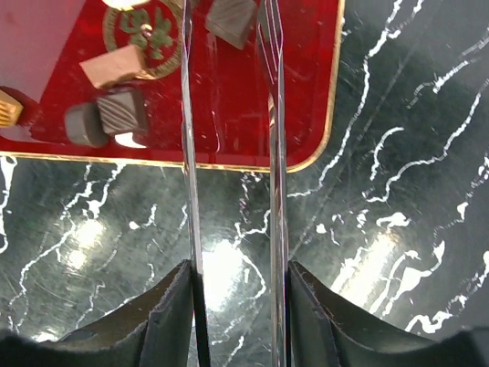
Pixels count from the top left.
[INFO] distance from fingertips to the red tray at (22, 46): 0.211 m
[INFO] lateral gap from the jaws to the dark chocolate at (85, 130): 0.094 m to the left
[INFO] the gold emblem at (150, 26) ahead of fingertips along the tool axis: 0.160 m
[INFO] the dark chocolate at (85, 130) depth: 0.217 m
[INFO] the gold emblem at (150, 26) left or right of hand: left
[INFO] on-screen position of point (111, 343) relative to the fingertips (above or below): below
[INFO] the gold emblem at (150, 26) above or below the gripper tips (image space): above
